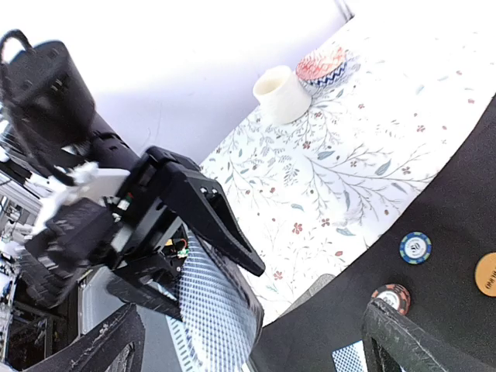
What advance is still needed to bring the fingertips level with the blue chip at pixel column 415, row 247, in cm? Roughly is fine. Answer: About 15 centimetres.
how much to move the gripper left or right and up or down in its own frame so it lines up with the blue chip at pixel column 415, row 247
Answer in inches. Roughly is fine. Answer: Right: 8 inches; down: 4 inches.
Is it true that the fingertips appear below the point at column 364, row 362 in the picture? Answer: No.
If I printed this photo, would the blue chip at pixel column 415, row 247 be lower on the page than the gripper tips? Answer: No.
